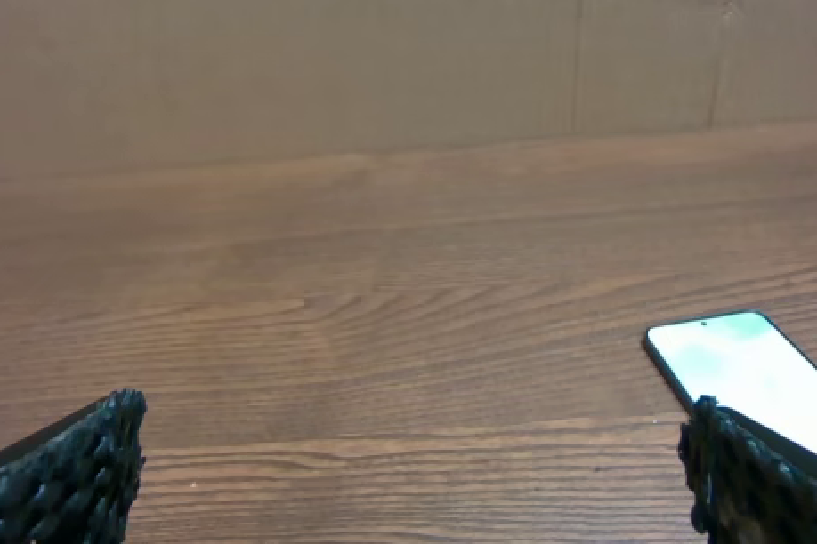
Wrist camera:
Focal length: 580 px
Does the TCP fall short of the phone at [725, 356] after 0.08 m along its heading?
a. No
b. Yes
b

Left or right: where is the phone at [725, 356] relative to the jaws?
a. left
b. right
b

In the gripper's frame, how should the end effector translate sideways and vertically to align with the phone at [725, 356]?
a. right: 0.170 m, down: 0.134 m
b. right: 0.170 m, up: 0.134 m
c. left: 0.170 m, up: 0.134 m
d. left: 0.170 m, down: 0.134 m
a

